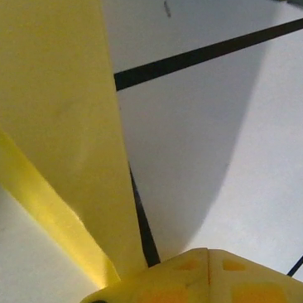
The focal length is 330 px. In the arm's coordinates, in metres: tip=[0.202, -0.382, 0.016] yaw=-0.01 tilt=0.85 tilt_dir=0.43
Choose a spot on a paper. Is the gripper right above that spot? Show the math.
Paper: pixel (20, 70)
Spot straight below the gripper: (188, 258)
Error right in the picture ≈ -0.044 m
Error up in the picture ≈ 0.053 m
Picture right, in the arm's axes = (cos(yaw), sin(yaw)) = (cos(-0.01), sin(-0.01)) = (1.000, -0.010)
Picture up, in the arm's axes = (-sin(yaw), cos(yaw)) = (0.010, 1.000)
Move = error right * picture right + error up * picture up = -0.044 * (1.000, -0.010) + 0.053 * (0.010, 1.000) = (-0.043, 0.053) m
New position = tip + move = (0.202, -0.382) + (-0.043, 0.053) = (0.159, -0.329) m
Length of the move = sqrt((-0.043)^2 + 0.053^2) = 0.068 m
Lined up (within 0.02 m)? 0.068 >= 0.02, so no
